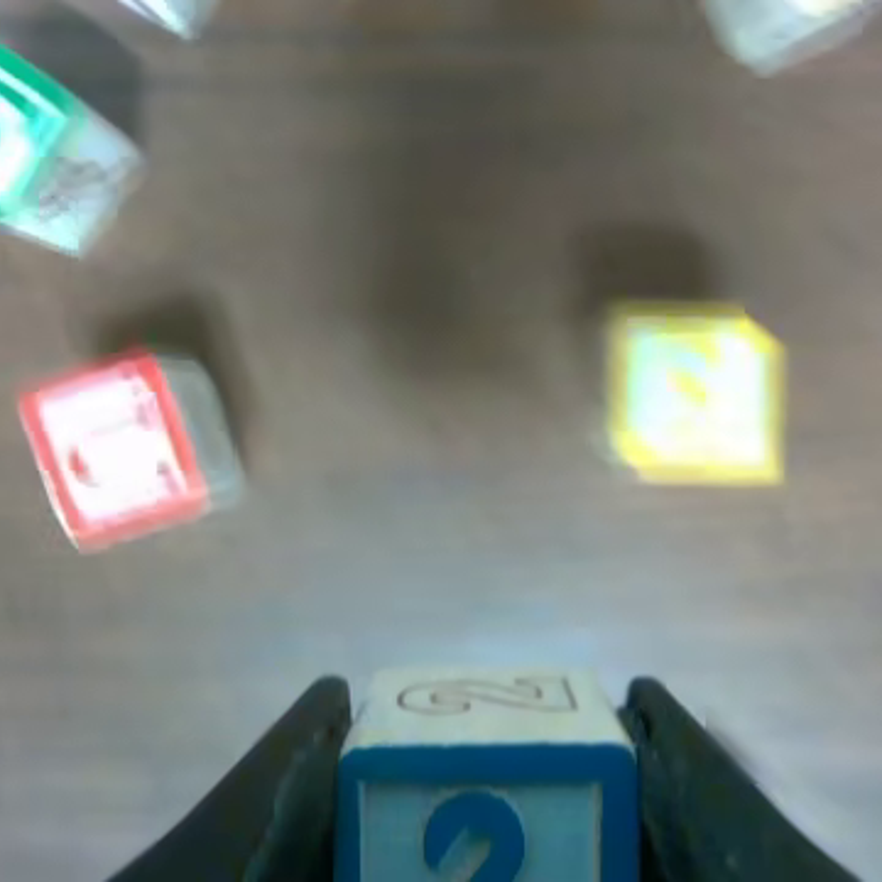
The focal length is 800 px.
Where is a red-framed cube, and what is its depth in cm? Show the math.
Location: (126, 452)
Edges: (42, 475), (223, 415)
Apparent span = sqrt((223 - 42)^2 + (475 - 415)^2) = 191 px
Actual span ≈ 3.9 cm
Distance from the camera = focal length * actual span / apparent span = 800 * 3.9 / 191 = 16.3 cm
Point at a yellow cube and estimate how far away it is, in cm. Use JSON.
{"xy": [697, 390], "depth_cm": 15.9}
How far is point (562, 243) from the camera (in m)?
0.188
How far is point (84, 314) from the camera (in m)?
0.189
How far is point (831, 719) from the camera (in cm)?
19.3
